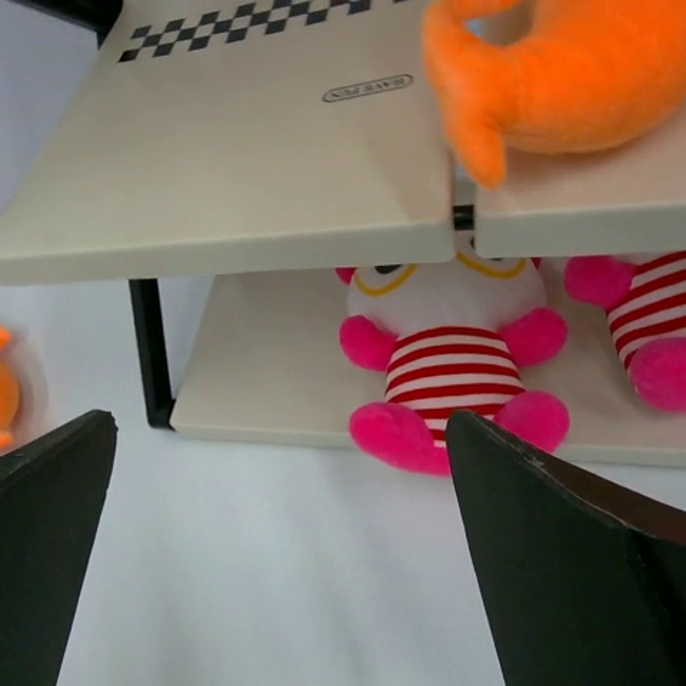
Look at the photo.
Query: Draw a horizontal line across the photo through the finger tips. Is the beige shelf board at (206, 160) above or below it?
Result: above
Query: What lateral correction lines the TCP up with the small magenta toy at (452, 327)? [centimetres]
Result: right by 9.8 centimetres
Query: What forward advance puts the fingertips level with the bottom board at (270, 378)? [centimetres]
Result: about 17.9 centimetres
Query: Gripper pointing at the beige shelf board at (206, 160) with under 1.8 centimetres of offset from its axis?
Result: no
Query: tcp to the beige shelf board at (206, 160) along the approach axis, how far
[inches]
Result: about 6.1 inches
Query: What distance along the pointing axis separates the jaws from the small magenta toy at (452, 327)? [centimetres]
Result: about 14.2 centimetres
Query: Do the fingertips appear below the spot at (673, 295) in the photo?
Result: yes
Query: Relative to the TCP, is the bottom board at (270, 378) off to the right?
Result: no
